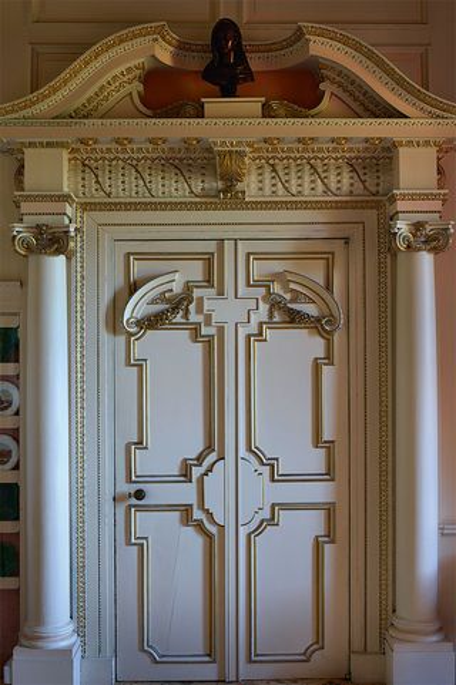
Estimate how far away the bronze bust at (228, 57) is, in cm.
264.3
